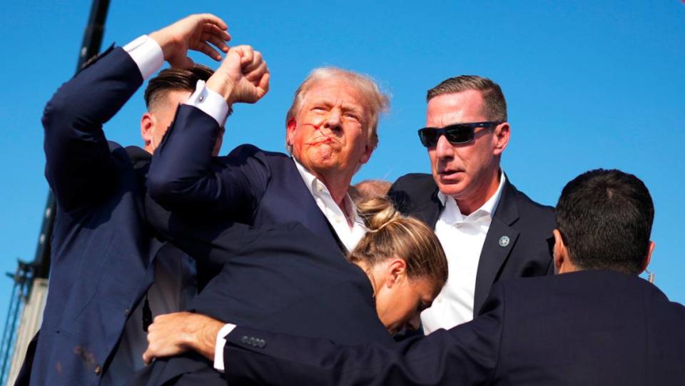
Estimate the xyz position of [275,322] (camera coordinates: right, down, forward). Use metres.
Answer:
(-0.21, 0.41, 2.69)

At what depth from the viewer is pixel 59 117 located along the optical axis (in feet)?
9.89

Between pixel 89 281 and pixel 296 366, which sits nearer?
pixel 296 366

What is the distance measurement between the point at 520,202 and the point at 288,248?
2173mm

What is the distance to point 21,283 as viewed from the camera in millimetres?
12336

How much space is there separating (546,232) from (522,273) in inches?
10.8

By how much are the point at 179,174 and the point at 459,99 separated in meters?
2.26

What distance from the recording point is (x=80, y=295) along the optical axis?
3.18 meters

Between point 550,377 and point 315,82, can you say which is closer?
point 550,377

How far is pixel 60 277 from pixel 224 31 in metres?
1.25

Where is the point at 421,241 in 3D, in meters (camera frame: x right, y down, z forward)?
(0.30, 0.18, 3.24)

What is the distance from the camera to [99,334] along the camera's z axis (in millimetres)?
3135

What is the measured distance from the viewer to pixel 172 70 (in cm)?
418

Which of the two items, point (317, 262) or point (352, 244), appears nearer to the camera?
point (317, 262)

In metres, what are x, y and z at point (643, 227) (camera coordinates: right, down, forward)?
(0.97, 0.11, 2.76)

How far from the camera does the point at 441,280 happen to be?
10.8 feet

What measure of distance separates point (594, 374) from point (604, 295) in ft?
0.87

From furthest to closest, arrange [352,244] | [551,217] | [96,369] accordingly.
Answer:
[551,217] > [352,244] > [96,369]

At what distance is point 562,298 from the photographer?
258cm

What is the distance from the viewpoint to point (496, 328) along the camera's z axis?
255cm

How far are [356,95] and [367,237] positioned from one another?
3.01 ft

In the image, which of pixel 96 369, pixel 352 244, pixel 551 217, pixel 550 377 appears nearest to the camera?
pixel 550 377

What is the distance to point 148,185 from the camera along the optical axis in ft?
10.0
